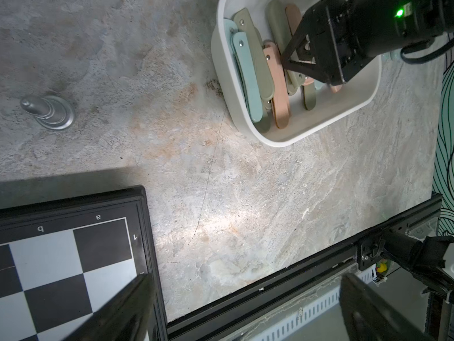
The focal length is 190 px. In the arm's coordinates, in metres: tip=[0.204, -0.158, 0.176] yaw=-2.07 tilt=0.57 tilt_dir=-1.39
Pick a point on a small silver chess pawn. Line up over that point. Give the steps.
Small silver chess pawn: pixel (52, 110)
Spot straight below the gripper: (186, 200)
Offset right in the picture ≈ -0.108 m
Offset up in the picture ≈ 0.091 m
Picture right, in the arm's axes = (cos(yaw), sin(yaw)) = (cos(-2.07), sin(-2.07)) = (-0.479, -0.878)
Picture up, in the arm's axes = (-sin(yaw), cos(yaw)) = (0.878, -0.479)
Move = offset right × picture right + offset up × picture up = -0.108 × (-0.479, -0.878) + 0.091 × (0.878, -0.479) = (0.132, 0.051) m
Goal = tip + move = (0.204, -0.158) + (0.132, 0.051) = (0.336, -0.107) m
Distance to move = √(0.132² + 0.051²) = 0.142 m
Lined up already (within 0.02 m)? 0.142 ≥ 0.02, so no
